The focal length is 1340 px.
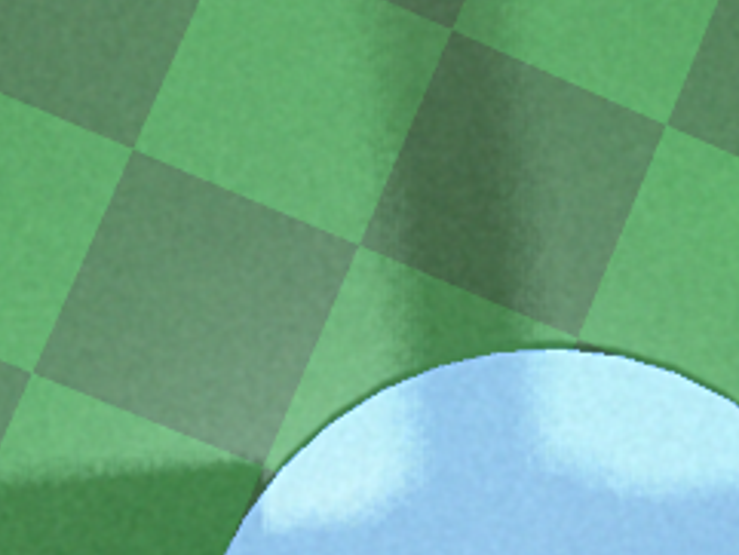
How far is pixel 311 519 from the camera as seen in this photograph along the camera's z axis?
0.178 meters

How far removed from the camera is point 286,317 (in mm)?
184

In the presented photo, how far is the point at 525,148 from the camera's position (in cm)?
18.5

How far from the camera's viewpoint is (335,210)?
0.185m

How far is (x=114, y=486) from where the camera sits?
0.602 feet

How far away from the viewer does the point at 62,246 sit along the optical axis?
0.611 ft

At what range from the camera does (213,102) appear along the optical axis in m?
0.187

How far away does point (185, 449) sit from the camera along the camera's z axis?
183mm
